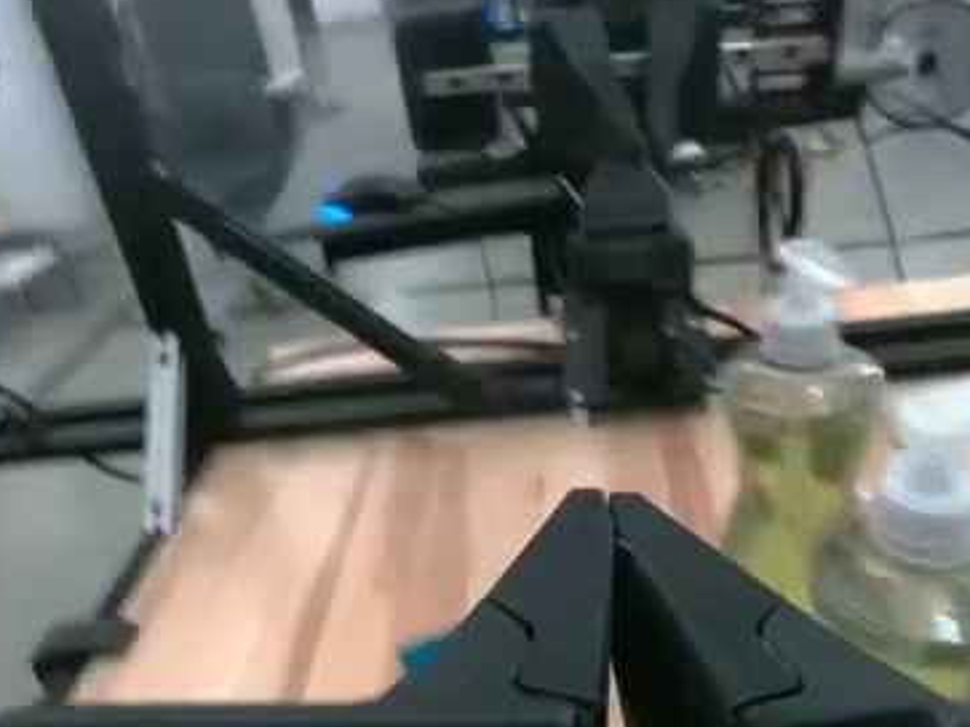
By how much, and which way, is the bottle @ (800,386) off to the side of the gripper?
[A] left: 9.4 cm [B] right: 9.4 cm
[B]

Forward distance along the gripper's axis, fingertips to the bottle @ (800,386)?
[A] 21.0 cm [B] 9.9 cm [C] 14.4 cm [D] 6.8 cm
[A]

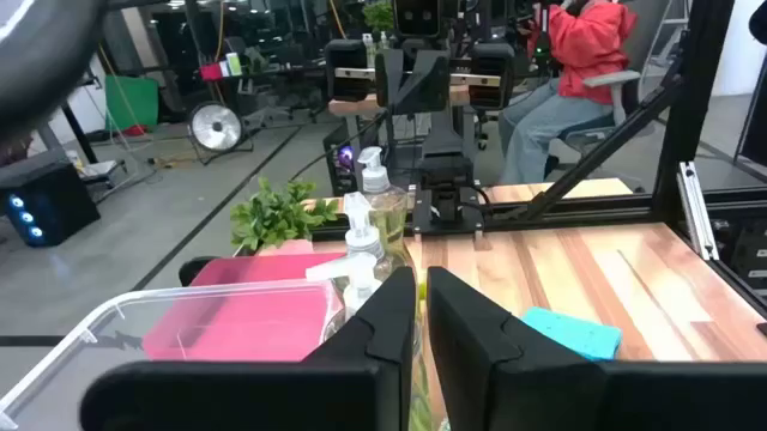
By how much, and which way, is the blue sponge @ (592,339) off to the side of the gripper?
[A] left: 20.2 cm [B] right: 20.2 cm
[B]

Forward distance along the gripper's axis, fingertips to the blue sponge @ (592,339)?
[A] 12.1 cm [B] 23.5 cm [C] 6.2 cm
[B]

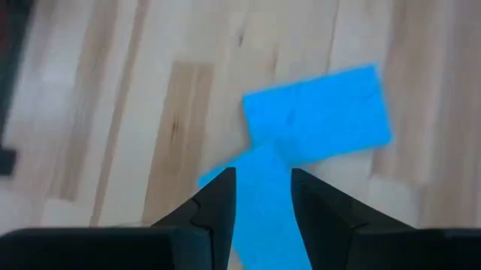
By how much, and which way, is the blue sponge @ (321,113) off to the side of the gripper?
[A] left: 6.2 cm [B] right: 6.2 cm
[B]

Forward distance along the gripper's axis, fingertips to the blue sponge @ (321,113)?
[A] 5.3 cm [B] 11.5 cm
[B]

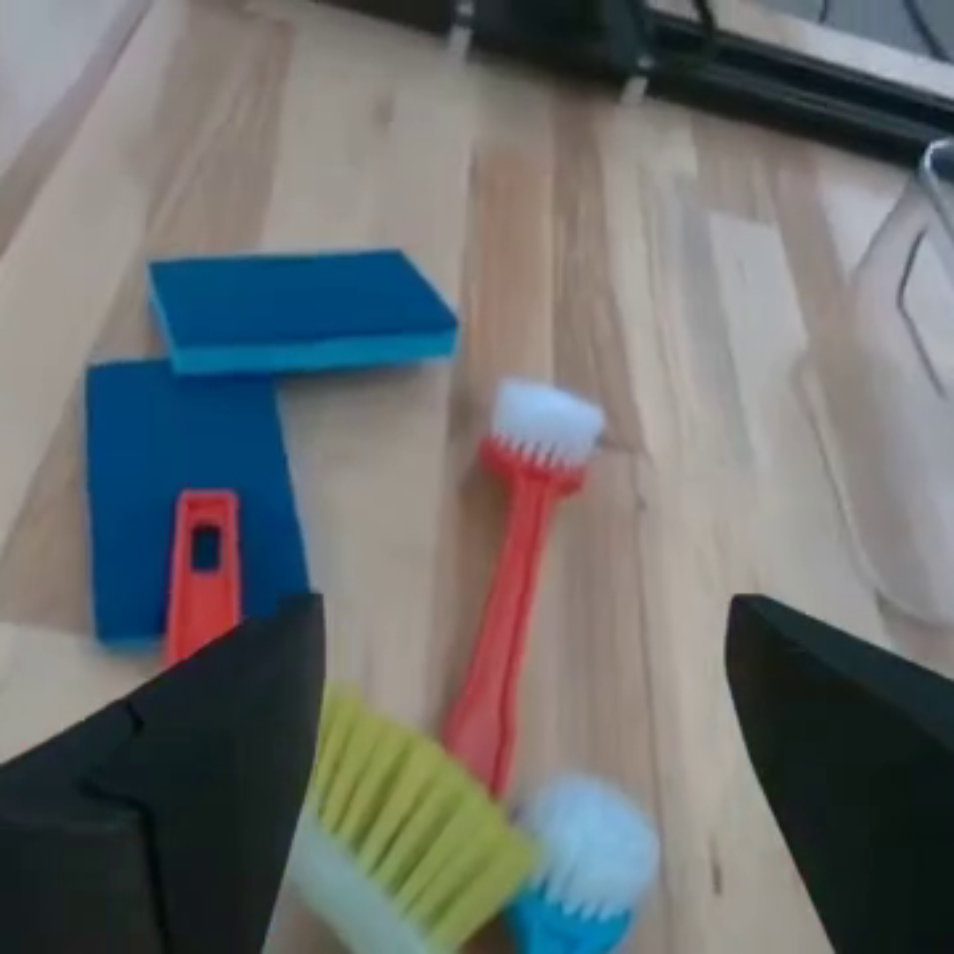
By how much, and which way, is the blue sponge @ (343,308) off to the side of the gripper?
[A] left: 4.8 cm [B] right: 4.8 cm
[A]

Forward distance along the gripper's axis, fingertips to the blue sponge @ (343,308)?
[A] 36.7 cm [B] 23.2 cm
[B]

